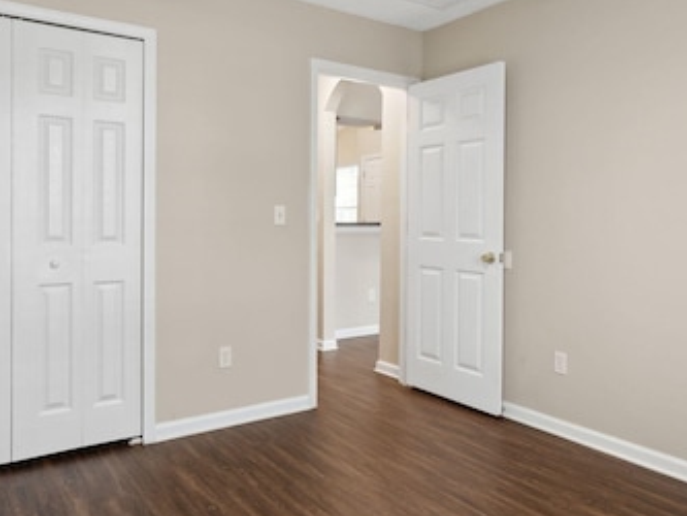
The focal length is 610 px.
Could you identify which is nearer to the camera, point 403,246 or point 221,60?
point 221,60

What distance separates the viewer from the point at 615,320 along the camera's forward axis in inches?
126

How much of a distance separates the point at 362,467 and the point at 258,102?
2119mm

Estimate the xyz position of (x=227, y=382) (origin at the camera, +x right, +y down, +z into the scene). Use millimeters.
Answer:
(-673, 723, 3561)

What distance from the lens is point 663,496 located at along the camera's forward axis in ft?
8.93

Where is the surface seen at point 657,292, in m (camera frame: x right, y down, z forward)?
(1.55, 0.17, 3.02)

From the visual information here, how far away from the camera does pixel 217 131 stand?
3441mm

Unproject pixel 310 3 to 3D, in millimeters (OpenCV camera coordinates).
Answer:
(-207, -1597, 3762)

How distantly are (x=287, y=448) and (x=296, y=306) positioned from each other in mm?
922

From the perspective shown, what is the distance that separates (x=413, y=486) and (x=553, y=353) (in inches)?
48.5

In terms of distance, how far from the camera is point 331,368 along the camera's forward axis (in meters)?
4.89

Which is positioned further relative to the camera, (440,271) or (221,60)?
(440,271)

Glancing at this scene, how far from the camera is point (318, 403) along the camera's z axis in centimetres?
399

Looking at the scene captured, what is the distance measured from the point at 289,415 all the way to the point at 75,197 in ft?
5.84

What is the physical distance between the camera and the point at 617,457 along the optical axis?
316cm

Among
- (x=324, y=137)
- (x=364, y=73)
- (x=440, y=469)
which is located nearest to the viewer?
(x=440, y=469)

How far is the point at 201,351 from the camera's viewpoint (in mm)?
3450

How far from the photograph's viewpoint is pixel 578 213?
11.1 feet

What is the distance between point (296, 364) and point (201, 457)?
916 millimetres

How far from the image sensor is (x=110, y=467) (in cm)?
295

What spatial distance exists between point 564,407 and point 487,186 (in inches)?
53.3

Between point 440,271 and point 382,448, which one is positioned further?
point 440,271

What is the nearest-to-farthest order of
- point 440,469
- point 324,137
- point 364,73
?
point 440,469
point 364,73
point 324,137
